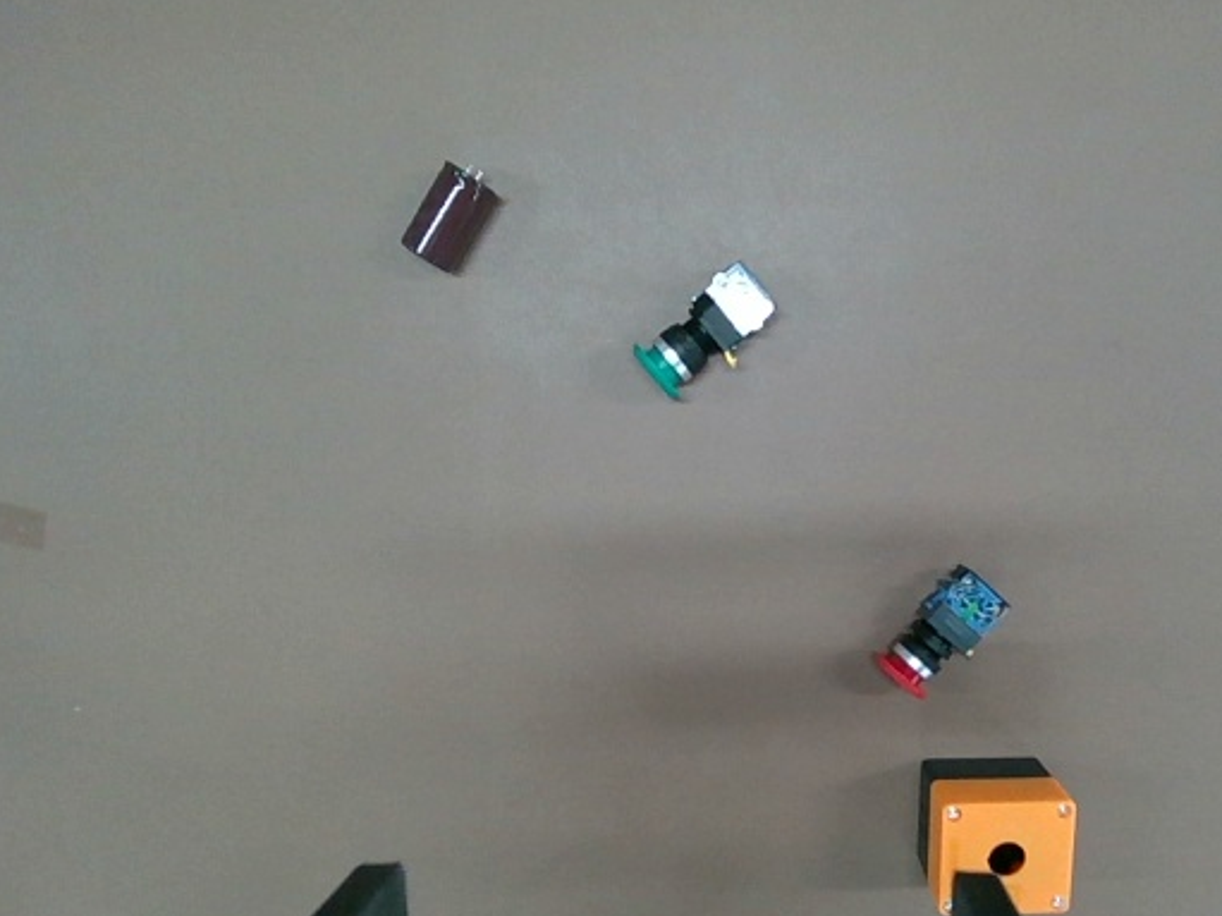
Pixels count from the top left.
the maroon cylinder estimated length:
5 centimeters
